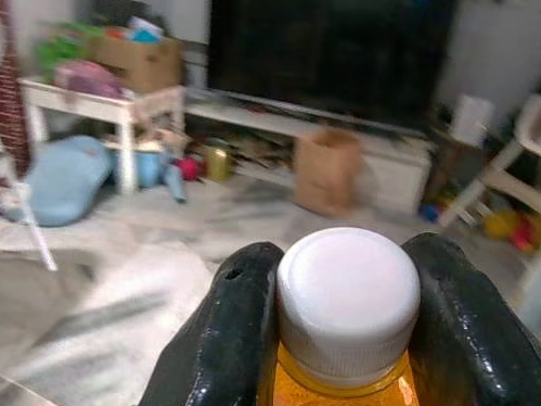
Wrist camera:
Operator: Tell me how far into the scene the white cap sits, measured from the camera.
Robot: Around 7.9 centimetres
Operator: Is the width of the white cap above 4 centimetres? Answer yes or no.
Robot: No
